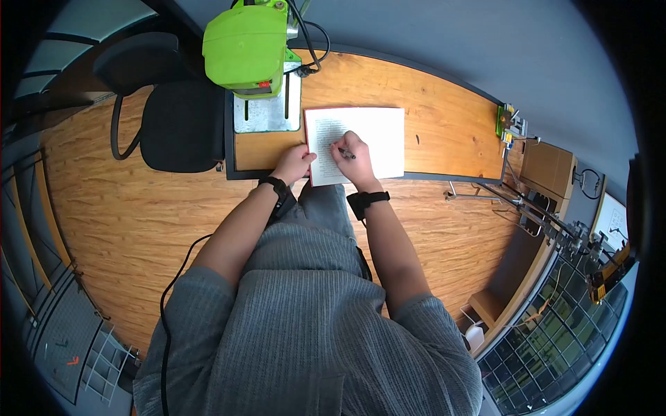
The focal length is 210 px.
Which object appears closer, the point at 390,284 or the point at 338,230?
the point at 390,284

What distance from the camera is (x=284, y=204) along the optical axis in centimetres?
49.1

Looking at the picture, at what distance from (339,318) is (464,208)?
2306 millimetres

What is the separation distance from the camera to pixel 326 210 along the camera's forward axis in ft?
1.97

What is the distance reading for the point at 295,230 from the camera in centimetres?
42.4

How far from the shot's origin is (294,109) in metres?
0.49

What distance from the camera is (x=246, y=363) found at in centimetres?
17.3

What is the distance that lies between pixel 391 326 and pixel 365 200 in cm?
29.3

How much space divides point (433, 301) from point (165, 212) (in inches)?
70.73

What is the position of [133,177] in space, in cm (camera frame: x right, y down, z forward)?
(-147.9, -24.2, 119.5)

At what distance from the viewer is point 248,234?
0.36 meters

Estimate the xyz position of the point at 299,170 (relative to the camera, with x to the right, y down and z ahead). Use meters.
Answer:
(-0.048, -0.091, 0.507)

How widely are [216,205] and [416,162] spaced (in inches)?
53.12

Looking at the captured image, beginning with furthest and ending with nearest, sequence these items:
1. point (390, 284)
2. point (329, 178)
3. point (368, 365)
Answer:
1. point (329, 178)
2. point (390, 284)
3. point (368, 365)

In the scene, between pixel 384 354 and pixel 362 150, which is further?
pixel 362 150

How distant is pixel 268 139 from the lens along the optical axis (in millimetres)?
544

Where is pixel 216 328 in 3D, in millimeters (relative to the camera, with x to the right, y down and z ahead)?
(-124, 146, 207)

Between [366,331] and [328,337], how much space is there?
0.169ft

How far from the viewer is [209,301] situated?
229mm

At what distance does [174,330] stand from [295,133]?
0.53m

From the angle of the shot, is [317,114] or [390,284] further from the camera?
[317,114]

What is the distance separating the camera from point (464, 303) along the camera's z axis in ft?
10.23

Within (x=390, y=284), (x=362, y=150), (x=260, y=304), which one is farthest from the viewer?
(x=362, y=150)
